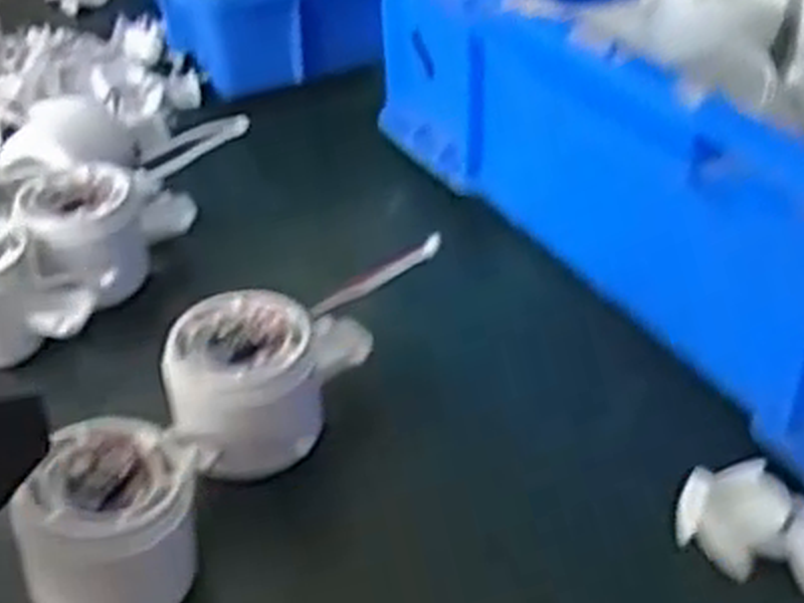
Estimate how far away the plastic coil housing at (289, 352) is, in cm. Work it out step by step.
Edges: (168, 331), (435, 256)
True size ≈ 10.9 cm
Size in pixels = √((435 − 168)² + (331 − 256)²) = 277 px
Focal length ≈ 1110 px
Depth = focal length × true size ÷ size in pixels = 1110 × 10.9 ÷ 277 = 43.7 cm
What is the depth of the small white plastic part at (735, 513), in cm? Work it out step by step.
Edges: (675, 513), (795, 513)
True size ≈ 4.3 cm
Size in pixels = 795 − 675 = 120 px
Depth = focal length × true size ÷ size in pixels = 1110 × 4.3 ÷ 120 = 39.8 cm
